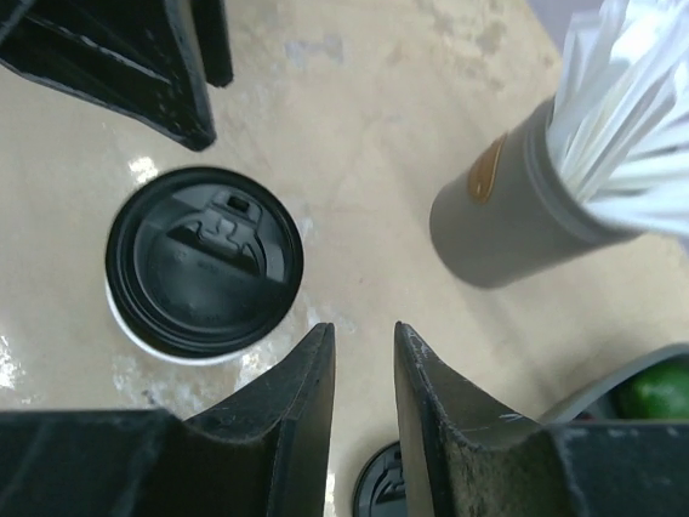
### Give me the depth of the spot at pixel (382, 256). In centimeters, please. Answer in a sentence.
From the lens, the spot at pixel (382, 256) is about 39.4 centimeters away.

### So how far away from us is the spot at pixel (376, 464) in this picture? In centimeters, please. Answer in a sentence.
The z-distance from the camera to the spot at pixel (376, 464) is 32.8 centimeters.

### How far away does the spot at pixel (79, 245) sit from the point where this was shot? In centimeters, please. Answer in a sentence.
The spot at pixel (79, 245) has a depth from the camera of 33.4 centimeters.

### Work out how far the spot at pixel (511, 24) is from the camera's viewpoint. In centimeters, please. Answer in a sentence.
Relative to the camera, the spot at pixel (511, 24) sits at a depth of 50.4 centimeters.

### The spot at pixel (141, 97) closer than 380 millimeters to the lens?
yes

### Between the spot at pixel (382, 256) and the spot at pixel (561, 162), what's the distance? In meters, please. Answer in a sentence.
The 3D distance between the spot at pixel (382, 256) and the spot at pixel (561, 162) comes to 0.163 meters.

